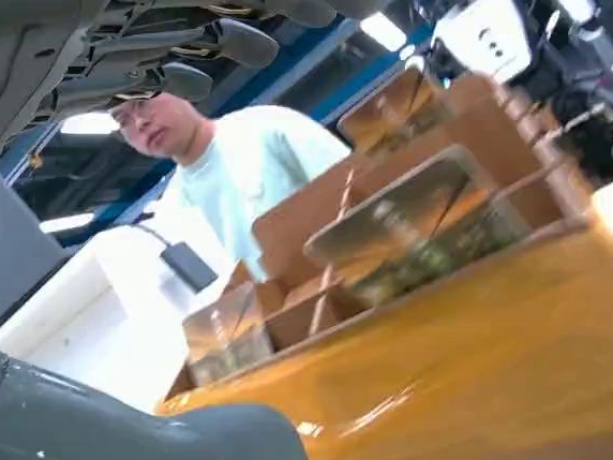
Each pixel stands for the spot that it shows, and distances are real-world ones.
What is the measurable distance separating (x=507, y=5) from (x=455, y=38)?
0.622 ft

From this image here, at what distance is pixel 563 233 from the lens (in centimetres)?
12.9

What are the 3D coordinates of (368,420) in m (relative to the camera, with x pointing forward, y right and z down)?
(0.163, 0.021, 0.067)

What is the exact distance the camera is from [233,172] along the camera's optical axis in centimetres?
94.8

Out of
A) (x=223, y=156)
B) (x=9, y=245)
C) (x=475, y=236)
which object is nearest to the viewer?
(x=475, y=236)

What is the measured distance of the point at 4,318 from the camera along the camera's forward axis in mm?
628

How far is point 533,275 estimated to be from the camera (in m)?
0.13

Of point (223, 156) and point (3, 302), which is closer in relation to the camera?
point (3, 302)

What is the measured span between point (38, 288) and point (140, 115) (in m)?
0.42

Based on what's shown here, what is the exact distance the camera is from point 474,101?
244 millimetres

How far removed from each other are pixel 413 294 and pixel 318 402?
0.06m

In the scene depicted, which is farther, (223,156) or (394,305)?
(223,156)

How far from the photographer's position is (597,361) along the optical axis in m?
0.13

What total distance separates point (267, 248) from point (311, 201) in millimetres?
48

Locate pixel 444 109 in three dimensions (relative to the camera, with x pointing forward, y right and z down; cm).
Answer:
(24.9, 7.2, -6.3)

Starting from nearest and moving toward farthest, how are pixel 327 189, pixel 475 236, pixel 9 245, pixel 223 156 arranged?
pixel 475 236 < pixel 327 189 < pixel 9 245 < pixel 223 156

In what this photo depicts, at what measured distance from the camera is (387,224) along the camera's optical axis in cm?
13.8

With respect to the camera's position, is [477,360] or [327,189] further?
[327,189]

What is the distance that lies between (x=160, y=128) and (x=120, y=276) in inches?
18.08

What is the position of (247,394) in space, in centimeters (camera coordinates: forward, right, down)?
(18.7, -2.5, 6.7)

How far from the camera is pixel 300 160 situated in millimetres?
906

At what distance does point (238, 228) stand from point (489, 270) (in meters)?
0.83

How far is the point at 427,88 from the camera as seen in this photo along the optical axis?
0.24 metres
